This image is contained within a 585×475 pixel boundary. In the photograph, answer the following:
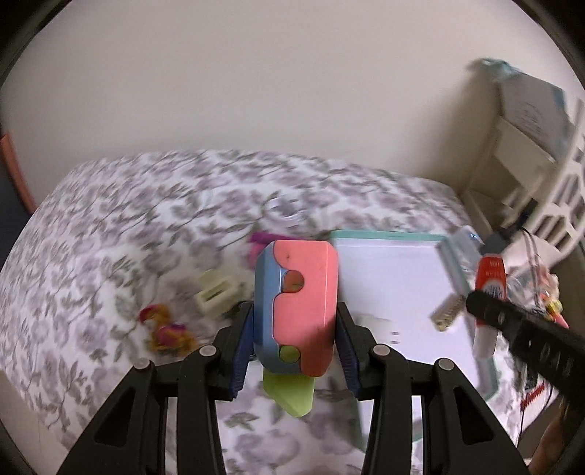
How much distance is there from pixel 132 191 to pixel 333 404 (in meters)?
0.529

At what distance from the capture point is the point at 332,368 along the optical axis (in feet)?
0.748

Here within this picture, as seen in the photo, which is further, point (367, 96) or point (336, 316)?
point (367, 96)

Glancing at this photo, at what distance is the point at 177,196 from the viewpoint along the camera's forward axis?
1.253 ft

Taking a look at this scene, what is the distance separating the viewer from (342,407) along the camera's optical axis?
7.86 inches

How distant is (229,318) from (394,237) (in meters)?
0.272

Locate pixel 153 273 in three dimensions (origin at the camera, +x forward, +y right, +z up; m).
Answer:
(0.281, -0.201, -0.032)

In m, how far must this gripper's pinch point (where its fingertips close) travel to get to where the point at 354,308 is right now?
0.169

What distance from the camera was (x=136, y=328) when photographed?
0.229 meters

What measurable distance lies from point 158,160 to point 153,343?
0.464 metres

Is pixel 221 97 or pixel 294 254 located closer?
pixel 294 254

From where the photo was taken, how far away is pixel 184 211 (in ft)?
1.180

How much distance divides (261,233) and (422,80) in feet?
1.653

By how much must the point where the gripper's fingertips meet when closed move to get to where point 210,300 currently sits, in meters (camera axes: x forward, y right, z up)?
(0.109, -0.091, -0.021)

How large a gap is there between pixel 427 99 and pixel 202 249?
58.1 centimetres

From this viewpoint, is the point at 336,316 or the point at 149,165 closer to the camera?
the point at 336,316

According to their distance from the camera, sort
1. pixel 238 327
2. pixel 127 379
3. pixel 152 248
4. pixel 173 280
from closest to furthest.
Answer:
pixel 127 379, pixel 238 327, pixel 173 280, pixel 152 248

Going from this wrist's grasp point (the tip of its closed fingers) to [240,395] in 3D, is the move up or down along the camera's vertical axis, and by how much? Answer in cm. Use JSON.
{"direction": "down", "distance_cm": 12.1}

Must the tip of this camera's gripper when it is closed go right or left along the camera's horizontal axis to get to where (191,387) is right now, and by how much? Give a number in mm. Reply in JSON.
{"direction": "left", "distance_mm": 32}

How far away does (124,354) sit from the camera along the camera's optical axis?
20.3cm

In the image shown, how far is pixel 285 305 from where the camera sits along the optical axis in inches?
4.02

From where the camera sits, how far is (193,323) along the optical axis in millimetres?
246

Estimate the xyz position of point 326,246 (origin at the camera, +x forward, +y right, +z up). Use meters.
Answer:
(0.103, 0.016, 0.002)

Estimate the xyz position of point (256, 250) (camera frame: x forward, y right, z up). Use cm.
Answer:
(30.6, -4.8, 0.0)

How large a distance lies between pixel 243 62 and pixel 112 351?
574 millimetres

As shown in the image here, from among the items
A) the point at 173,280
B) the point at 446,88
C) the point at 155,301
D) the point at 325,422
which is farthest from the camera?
the point at 446,88

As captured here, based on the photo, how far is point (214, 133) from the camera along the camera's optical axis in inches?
18.82
